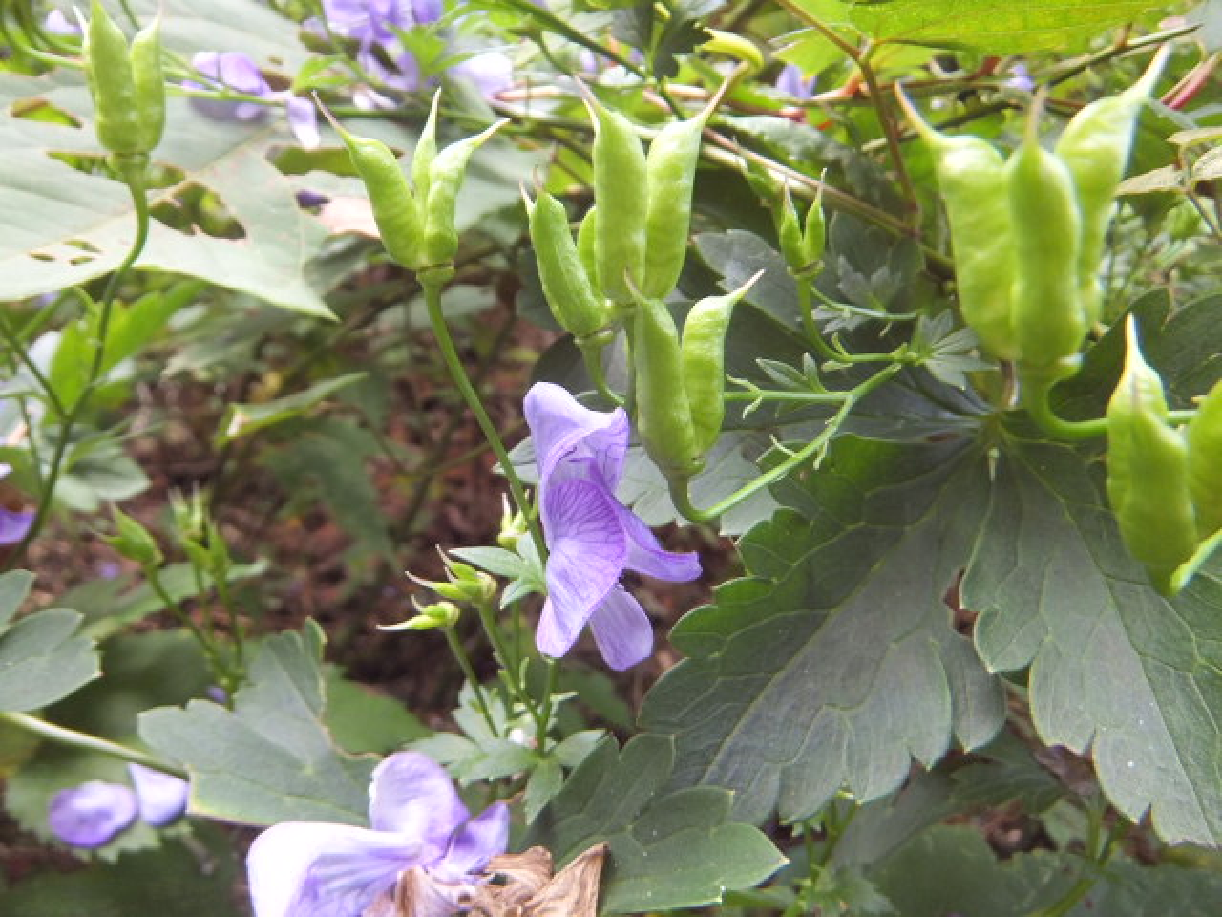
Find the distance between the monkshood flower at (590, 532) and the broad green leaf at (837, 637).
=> The broad green leaf at (837, 637) lies at a distance from the monkshood flower at (590, 532) of about 3.8cm.
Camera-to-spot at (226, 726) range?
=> The camera sees the spot at (226, 726) at a depth of 20.3cm.
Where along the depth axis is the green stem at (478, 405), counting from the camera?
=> From where the picture was taken, the green stem at (478, 405) is about 16.9cm away.
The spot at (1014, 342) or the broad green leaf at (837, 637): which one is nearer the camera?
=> Between the spot at (1014, 342) and the broad green leaf at (837, 637), the lens is nearest to the spot at (1014, 342).
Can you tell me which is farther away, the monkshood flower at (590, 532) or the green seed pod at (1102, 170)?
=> Depth comparison of the monkshood flower at (590, 532) and the green seed pod at (1102, 170): the farther is the monkshood flower.
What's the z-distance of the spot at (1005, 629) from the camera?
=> In camera coordinates, the spot at (1005, 629) has a depth of 18.2cm.
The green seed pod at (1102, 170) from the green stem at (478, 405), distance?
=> Measured in 3D, the distance from the green seed pod at (1102, 170) to the green stem at (478, 405) is 6.2cm.
